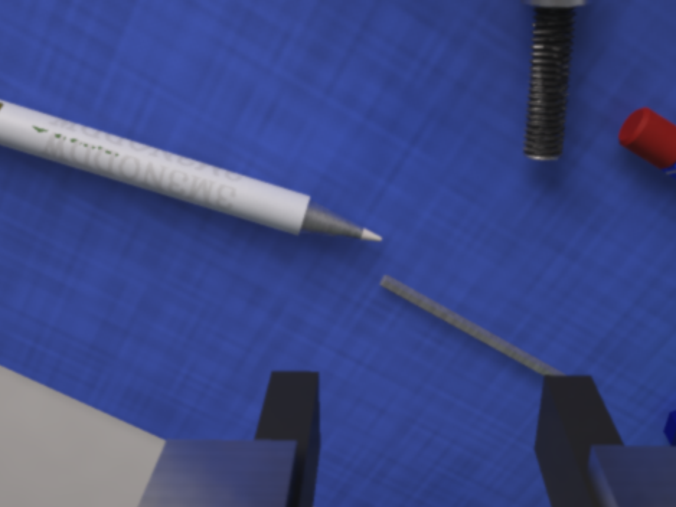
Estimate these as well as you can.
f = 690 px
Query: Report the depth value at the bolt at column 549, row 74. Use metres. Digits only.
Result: 0.155
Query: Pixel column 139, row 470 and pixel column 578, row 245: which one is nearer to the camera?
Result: pixel column 578, row 245
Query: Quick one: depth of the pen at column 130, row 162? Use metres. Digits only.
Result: 0.173
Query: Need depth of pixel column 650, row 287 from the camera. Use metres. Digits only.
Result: 0.187
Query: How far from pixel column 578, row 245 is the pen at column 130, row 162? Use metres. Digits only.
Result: 0.117
